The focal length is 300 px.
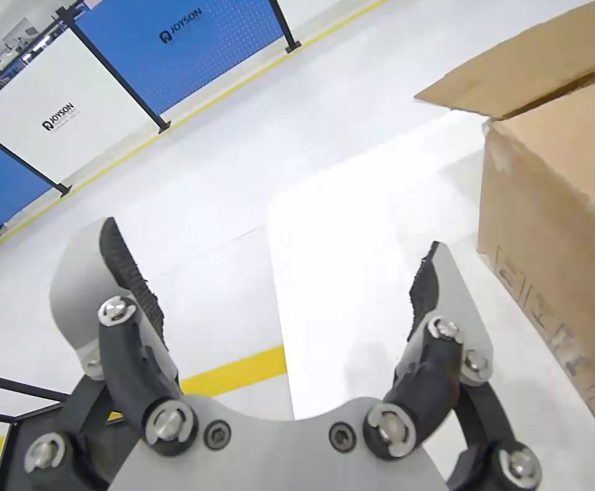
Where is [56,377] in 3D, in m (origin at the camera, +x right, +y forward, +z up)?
(-1.270, 1.451, -0.700)

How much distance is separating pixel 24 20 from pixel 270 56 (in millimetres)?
2938

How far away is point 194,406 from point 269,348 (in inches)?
43.23

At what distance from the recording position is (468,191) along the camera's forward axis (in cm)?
34.5

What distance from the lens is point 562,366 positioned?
0.742 ft

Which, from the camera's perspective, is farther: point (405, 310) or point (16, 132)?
point (16, 132)

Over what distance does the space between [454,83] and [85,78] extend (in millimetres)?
3157

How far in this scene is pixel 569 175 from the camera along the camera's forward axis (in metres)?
0.15

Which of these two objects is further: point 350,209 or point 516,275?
point 350,209

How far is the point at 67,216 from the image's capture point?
8.421 ft

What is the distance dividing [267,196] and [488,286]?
4.421ft

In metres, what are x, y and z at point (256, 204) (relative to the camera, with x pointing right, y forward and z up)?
(-0.216, 1.558, 0.220)

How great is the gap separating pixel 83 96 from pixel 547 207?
3.33 m

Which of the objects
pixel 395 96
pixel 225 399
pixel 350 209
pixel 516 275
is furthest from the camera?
pixel 395 96

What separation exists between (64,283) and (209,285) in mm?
1356

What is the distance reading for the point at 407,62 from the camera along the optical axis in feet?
5.54

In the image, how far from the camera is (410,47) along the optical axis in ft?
5.77

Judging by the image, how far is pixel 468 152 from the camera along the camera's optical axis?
376 millimetres

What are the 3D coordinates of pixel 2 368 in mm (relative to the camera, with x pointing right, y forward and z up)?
(-1863, 1675, -788)

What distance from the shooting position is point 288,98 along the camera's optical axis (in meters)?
2.03

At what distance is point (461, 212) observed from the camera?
1.098ft

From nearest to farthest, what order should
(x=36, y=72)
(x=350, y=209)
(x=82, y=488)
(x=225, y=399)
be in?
(x=82, y=488)
(x=350, y=209)
(x=225, y=399)
(x=36, y=72)

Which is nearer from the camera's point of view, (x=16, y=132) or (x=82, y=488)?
(x=82, y=488)
